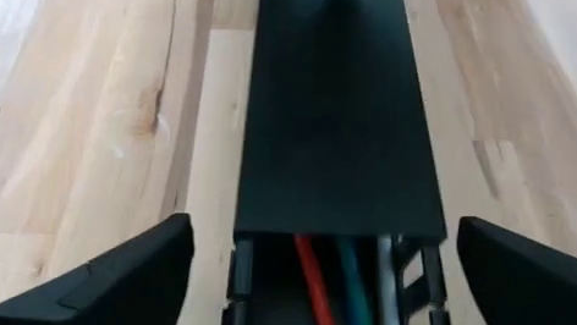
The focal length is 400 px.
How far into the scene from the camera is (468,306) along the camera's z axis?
0.433ft

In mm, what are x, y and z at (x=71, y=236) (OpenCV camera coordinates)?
(-77, 26, 141)

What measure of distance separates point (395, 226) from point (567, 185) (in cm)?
11.3

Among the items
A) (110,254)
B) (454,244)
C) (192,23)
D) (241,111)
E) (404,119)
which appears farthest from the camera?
(192,23)

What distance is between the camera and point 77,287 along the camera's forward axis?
0.07 meters

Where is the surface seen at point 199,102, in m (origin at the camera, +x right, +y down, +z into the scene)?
(-0.039, -0.027, 0.175)

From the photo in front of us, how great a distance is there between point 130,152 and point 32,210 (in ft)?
0.13

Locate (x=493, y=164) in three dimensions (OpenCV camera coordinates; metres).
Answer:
(0.085, 0.001, 0.163)

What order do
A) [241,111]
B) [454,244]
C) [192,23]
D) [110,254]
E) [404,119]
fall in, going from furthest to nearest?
1. [192,23]
2. [241,111]
3. [454,244]
4. [404,119]
5. [110,254]

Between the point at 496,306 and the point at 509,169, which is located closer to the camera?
the point at 496,306

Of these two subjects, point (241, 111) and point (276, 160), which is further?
point (241, 111)

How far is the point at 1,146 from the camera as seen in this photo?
160 millimetres

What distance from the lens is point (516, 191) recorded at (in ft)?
0.51

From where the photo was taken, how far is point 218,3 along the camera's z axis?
0.695 ft

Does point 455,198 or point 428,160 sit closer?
point 428,160

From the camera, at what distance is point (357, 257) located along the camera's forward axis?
12.3 centimetres

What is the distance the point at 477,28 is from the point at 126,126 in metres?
0.18

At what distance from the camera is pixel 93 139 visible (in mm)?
163

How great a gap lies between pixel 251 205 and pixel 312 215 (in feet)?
0.05

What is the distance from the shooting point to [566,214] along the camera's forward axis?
0.15 meters

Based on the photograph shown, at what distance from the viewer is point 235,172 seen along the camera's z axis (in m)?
0.16

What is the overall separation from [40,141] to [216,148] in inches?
2.83

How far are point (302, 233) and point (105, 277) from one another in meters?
0.04
